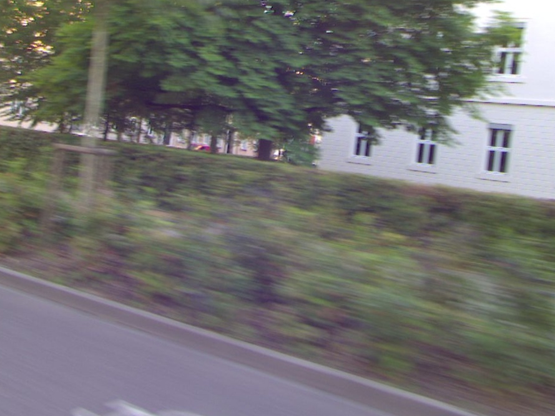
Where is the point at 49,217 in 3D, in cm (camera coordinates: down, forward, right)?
(10, 713, -266)

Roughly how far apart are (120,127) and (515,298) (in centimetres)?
2671

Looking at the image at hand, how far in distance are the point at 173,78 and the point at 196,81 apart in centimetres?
63

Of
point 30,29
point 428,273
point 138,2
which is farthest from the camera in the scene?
point 30,29

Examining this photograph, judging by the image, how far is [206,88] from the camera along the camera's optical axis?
44.5 feet

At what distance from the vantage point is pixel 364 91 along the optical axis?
51.4 feet

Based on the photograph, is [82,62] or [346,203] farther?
[82,62]

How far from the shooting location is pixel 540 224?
969cm

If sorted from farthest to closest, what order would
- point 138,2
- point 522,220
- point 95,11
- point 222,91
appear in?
point 222,91 → point 522,220 → point 95,11 → point 138,2

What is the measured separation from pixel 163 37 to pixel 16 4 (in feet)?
32.9

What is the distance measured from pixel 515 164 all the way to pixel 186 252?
847 inches

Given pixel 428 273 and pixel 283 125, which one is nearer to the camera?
pixel 428 273

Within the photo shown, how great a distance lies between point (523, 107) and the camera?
24942 mm

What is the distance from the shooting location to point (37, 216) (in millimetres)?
7867

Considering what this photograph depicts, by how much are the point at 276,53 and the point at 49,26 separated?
10285 mm

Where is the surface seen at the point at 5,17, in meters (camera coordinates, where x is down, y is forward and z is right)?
(-6.08, 19.84, -9.05)

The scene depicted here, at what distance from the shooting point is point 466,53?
1707 centimetres

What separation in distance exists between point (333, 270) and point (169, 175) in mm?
8183

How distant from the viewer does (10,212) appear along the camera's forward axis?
23.6ft

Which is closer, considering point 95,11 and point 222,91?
point 95,11

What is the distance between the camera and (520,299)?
15.3 ft

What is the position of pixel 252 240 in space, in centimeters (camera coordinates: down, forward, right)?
(29, 591, -24)

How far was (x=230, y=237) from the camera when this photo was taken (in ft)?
21.2
